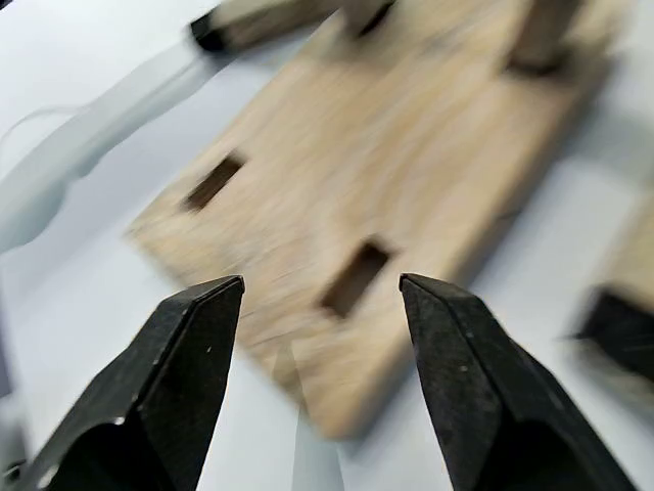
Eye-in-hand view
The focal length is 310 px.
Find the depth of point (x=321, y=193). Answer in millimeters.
Approximately 149 millimeters.

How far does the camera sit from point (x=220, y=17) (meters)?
Approximately 0.244 meters.

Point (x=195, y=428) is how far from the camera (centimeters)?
6.7 centimeters, roughly.

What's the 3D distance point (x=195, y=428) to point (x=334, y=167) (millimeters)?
I'd say 124 millimeters.

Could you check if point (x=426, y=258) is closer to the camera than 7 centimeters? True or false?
false

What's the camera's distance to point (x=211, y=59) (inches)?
That's 10.3 inches.

